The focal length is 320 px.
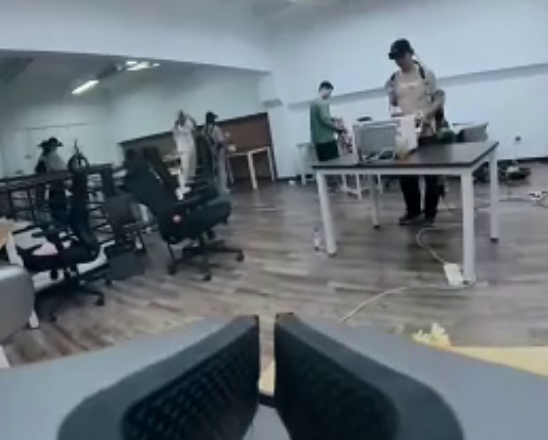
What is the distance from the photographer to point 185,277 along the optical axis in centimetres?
245.8

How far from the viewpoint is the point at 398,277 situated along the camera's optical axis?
2000 mm

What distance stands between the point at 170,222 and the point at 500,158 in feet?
14.973

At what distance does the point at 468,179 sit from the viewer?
1.537 meters

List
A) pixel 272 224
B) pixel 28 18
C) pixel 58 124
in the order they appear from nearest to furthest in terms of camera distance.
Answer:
pixel 28 18 < pixel 272 224 < pixel 58 124

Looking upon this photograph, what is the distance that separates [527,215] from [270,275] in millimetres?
2214

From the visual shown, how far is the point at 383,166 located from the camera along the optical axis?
189.0cm

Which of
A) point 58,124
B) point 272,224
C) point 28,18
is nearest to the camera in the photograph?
point 28,18

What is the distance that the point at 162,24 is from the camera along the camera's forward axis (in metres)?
3.122

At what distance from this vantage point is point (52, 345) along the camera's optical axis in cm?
164.9

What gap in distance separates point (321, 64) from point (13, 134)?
17.244 ft

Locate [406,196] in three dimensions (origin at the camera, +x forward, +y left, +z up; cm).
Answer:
(279.7, -119.9, 18.7)

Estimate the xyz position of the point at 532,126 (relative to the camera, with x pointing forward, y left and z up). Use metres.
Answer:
(3.763, -3.712, 1.188)

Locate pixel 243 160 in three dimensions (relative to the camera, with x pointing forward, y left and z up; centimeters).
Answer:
(604.4, 59.0, 112.9)

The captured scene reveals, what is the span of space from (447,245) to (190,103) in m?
4.983

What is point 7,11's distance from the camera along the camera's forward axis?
1.728 m

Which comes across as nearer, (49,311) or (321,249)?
(49,311)

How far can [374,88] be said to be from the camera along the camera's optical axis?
4.508 meters

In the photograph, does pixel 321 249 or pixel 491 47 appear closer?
pixel 321 249

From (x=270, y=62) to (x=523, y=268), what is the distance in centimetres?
466.7

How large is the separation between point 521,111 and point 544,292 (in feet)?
11.934

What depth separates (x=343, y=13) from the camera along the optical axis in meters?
4.260

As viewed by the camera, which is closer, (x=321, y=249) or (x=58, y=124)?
(x=321, y=249)
